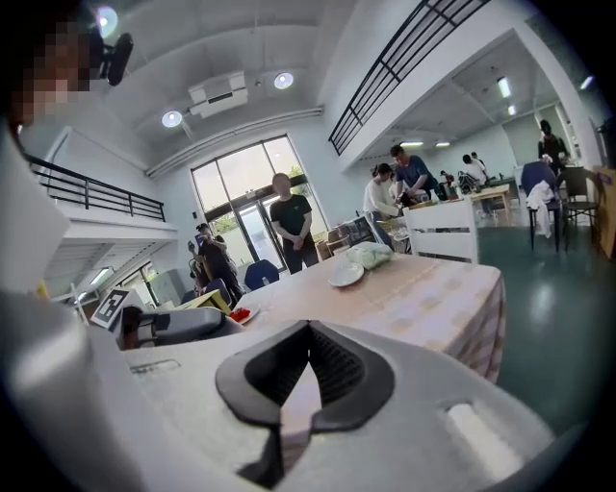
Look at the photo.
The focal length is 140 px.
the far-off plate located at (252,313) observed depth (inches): 17
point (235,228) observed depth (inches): 163
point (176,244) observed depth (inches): 135
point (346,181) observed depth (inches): 181
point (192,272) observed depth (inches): 135
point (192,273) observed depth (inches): 135
